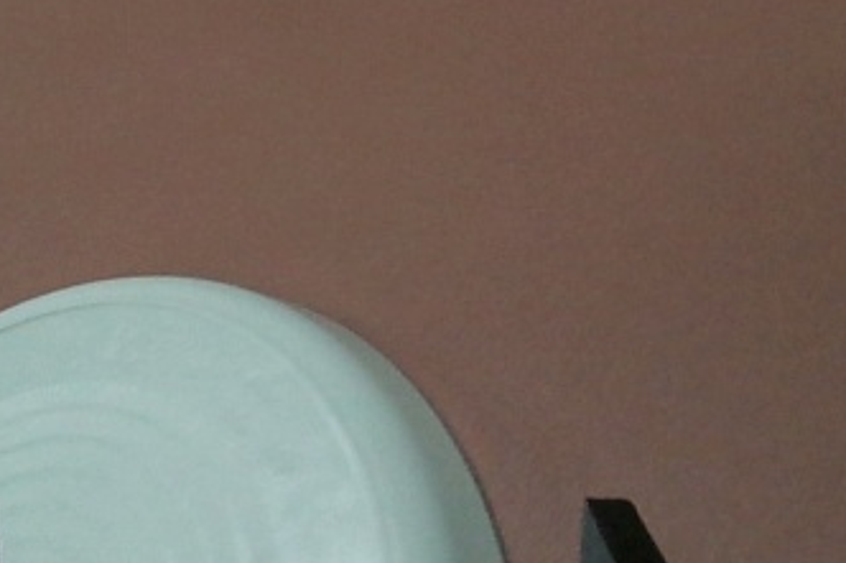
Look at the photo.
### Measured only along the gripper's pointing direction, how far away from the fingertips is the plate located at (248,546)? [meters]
0.009 m

